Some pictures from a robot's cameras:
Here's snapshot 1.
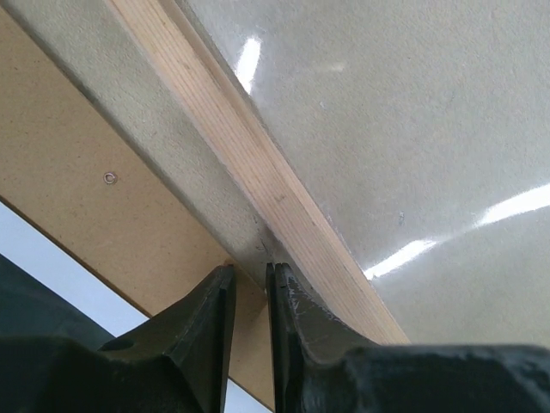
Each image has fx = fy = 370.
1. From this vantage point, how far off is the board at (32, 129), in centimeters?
13.3
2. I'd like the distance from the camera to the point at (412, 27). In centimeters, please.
14.5
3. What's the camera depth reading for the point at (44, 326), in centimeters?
14.7
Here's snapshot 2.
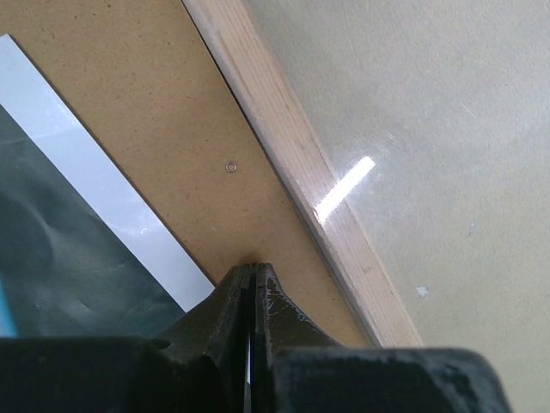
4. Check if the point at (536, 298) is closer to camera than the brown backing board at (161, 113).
No
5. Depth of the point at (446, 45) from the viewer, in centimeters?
15.2
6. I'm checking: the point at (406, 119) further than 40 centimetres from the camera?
No
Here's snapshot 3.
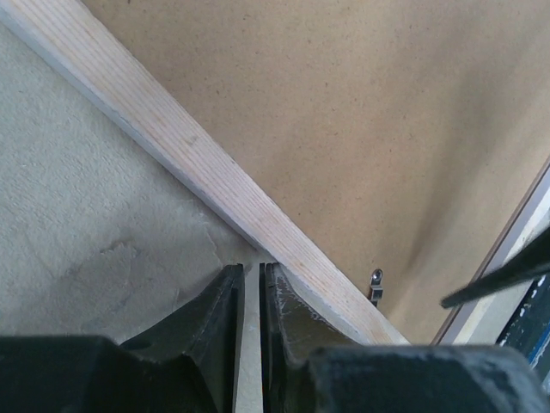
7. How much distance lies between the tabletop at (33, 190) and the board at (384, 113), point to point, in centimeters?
13.9
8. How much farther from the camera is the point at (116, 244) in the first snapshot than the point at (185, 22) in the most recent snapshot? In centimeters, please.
3.0
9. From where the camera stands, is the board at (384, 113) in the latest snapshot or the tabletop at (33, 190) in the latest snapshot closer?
tabletop
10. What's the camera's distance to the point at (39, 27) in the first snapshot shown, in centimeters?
13.0
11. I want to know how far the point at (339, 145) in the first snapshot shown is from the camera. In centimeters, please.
15.1
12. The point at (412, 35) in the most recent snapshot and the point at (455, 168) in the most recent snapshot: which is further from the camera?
point at (455, 168) in the most recent snapshot
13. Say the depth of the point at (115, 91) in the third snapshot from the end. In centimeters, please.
13.7
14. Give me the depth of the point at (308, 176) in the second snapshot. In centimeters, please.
14.5
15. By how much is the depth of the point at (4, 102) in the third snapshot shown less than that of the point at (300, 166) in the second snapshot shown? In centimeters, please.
4.2
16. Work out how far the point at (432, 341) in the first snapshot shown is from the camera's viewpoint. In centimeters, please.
17.3
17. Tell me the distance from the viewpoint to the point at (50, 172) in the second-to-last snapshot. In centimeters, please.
13.0
